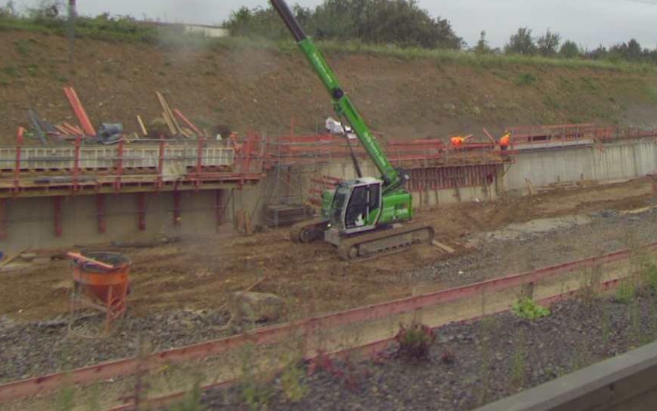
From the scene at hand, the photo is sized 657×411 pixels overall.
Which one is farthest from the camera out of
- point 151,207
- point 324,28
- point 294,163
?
point 324,28

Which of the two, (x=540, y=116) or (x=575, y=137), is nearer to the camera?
(x=575, y=137)

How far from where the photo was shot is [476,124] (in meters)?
50.0

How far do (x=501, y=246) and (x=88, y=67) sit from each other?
23014 mm

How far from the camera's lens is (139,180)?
30.1 m

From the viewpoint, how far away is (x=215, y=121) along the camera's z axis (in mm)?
38680

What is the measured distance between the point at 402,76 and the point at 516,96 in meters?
10.4

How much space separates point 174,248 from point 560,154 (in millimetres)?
31819

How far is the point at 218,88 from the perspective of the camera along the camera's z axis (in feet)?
137

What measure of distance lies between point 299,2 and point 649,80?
117 ft

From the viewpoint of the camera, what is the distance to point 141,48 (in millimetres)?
42434

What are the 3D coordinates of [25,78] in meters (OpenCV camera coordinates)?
(-14.52, -5.87, 35.93)

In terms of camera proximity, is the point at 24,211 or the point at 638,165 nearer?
the point at 24,211

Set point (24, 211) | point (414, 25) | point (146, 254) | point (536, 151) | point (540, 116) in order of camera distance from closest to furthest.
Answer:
point (146, 254), point (24, 211), point (536, 151), point (540, 116), point (414, 25)

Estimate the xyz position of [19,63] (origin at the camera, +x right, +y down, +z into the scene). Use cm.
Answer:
(-1537, -682, 3714)

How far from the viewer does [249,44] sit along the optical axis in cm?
4693

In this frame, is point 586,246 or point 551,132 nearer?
point 586,246

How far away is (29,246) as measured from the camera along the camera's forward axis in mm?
29799

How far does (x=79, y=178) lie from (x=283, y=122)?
14.5 metres

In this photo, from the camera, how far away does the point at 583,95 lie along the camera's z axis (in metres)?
61.6

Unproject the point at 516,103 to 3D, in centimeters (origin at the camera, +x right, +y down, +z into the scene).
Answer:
(1411, -728, 5472)

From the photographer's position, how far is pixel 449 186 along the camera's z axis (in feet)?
144

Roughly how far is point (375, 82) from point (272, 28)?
8.11m
